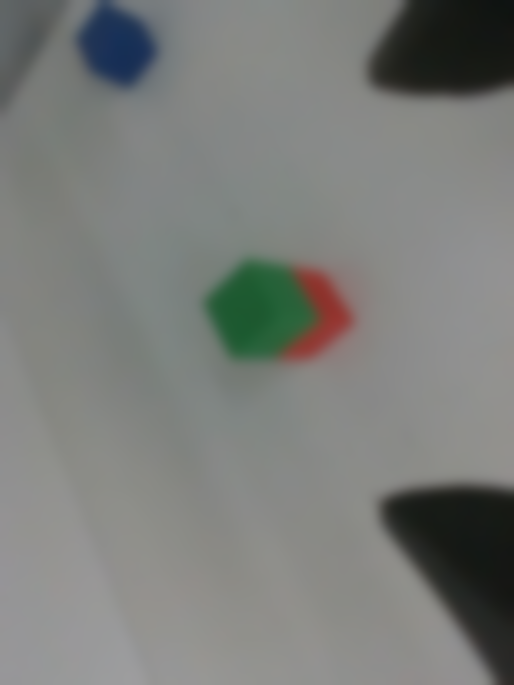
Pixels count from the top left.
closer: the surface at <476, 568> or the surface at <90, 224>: the surface at <476, 568>
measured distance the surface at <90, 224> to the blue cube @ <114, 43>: 0.196 meters
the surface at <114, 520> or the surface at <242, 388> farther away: the surface at <114, 520>
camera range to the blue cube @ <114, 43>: 0.598 meters
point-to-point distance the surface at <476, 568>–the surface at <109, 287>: 0.646 meters
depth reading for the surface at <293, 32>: 0.541 meters
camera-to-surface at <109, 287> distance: 0.701 meters
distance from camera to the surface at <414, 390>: 0.475 meters
